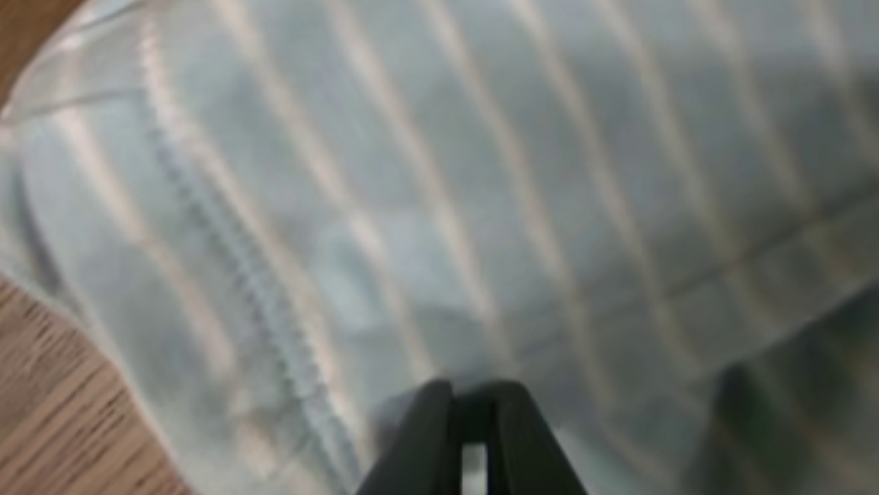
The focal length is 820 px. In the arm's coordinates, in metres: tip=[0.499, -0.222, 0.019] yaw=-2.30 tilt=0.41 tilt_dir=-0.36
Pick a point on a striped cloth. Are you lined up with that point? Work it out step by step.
Striped cloth: pixel (678, 77)
Spot straight below the gripper: (493, 374)
Offset right in the picture ≈ 0.023 m
Offset up in the picture ≈ 0.040 m
Picture right, in the arm's axes = (cos(yaw), sin(yaw)) = (cos(-2.30), sin(-2.30)) = (-0.666, -0.746)
Picture up, in the arm's axes = (-sin(yaw), cos(yaw)) = (0.746, -0.666)
Move = offset right × picture right + offset up × picture up = 0.023 × (-0.666, -0.746) + 0.040 × (0.746, -0.666) = (0.015, -0.044) m
Target = tip + move = (0.499, -0.222) + (0.015, -0.044) = (0.514, -0.266) m
Length of the move = √(0.015² + (-0.044)²) = 0.046 m
Lined up (within 0.02 m)? 0.046 ≥ 0.02, so no
